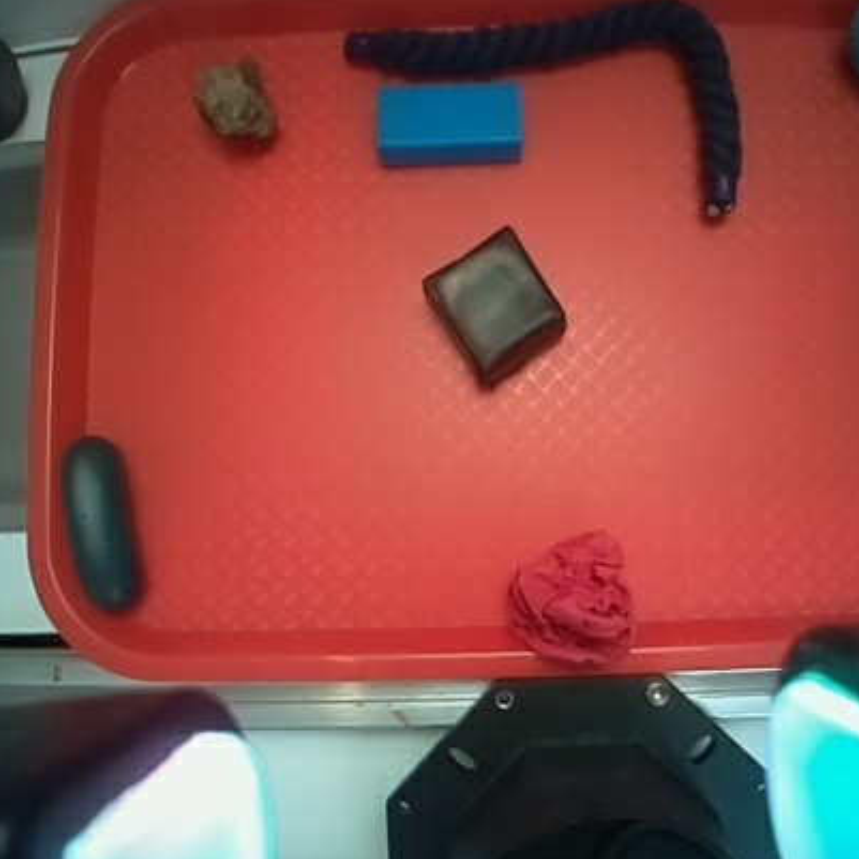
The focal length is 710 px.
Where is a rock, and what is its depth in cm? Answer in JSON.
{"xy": [236, 99], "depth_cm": 27.1}
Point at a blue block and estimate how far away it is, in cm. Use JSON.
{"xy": [446, 123], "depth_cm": 28.3}
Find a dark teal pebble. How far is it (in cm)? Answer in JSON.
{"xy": [99, 519], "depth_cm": 26.3}
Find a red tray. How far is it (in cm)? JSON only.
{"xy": [774, 431], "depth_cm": 28.8}
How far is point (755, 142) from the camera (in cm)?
29.9
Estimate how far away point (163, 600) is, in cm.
27.4
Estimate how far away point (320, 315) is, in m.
0.285
